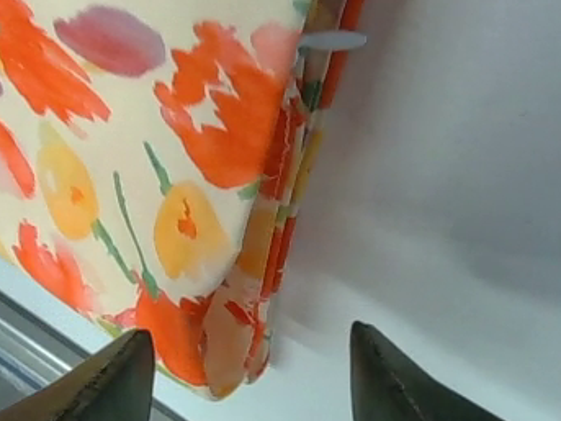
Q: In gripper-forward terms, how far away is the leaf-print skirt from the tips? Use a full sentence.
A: The leaf-print skirt lies ahead of the gripper tips, along the gripper axis, by 5.7 cm.
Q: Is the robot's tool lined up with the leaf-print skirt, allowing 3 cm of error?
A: no
